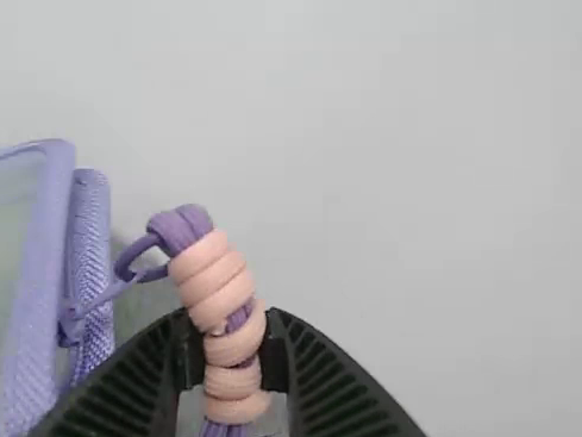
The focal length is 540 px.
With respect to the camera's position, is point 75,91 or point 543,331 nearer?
point 75,91

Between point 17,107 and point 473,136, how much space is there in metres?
0.301

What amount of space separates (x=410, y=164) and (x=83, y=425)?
30.0 centimetres

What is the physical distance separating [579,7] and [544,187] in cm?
11.0

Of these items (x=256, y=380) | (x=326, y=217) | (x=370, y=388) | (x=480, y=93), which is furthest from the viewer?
(x=326, y=217)

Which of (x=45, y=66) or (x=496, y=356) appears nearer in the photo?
(x=45, y=66)

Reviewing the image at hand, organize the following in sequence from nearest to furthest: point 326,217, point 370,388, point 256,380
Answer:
point 370,388, point 256,380, point 326,217

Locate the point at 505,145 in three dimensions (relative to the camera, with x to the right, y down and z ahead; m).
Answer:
(0.135, -0.046, 0.345)

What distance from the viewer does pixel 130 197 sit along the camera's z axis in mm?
385

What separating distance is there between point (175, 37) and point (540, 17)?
212mm

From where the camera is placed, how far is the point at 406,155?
35.3 cm

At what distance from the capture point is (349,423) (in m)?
0.089

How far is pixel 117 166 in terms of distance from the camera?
1.228 feet

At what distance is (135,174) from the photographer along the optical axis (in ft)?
1.234

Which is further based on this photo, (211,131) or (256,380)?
(211,131)

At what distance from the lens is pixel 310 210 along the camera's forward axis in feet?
1.240

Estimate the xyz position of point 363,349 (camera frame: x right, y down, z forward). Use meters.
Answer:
(0.059, 0.106, 0.435)

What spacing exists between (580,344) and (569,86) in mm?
204

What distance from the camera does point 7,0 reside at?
0.327 metres

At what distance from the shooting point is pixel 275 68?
1.092 feet

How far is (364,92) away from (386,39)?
33 mm

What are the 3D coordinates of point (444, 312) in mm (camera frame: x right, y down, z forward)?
(116, 71, 411)

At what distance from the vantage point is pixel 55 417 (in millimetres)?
85
